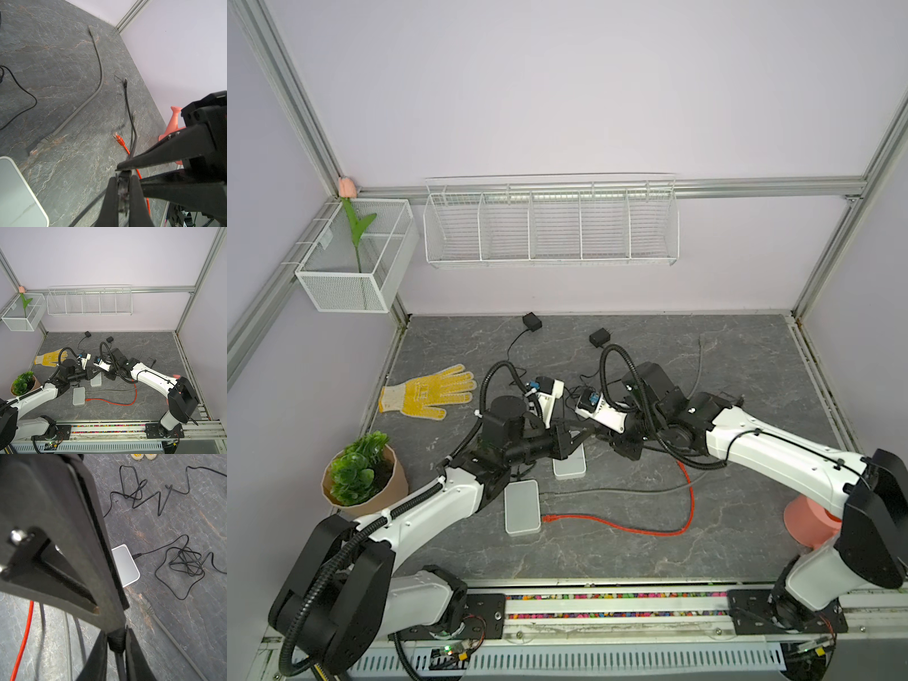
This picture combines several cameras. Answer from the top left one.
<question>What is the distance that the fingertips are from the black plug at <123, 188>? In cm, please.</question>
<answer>approx 0.9 centimeters</answer>
